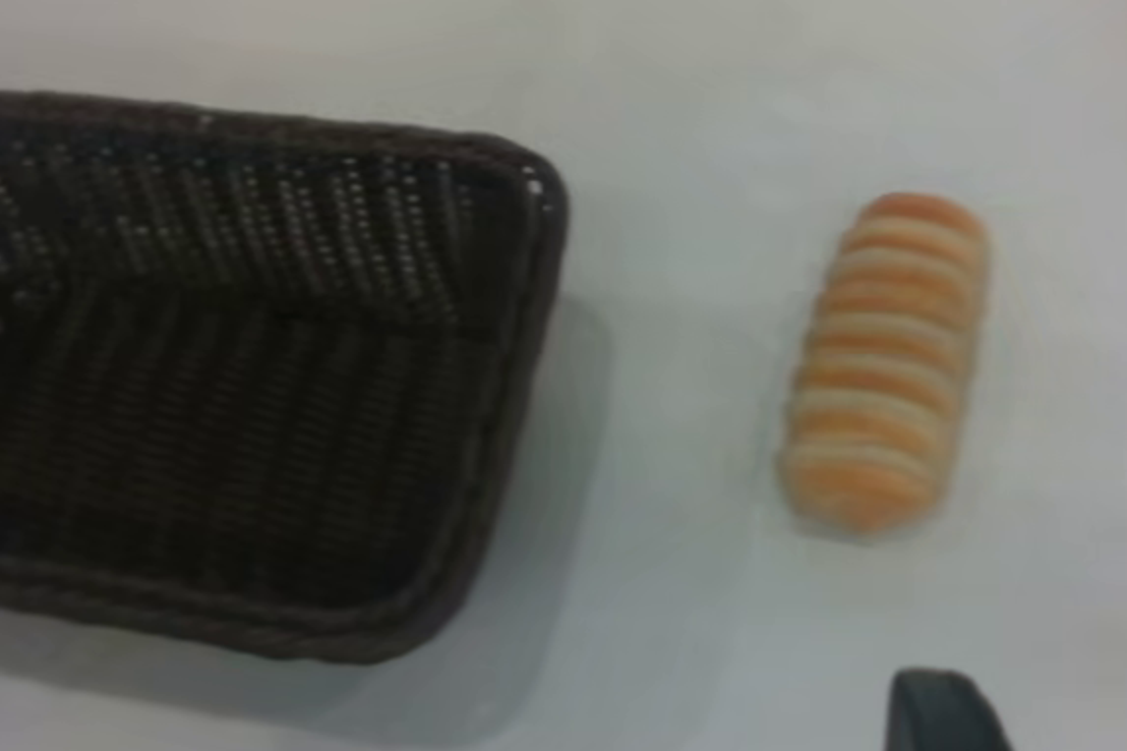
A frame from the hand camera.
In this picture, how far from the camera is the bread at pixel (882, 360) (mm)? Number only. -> 440
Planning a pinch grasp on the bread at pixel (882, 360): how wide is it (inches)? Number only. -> 2.5
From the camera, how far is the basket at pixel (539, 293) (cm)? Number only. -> 40.0
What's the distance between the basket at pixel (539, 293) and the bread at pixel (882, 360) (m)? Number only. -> 0.131
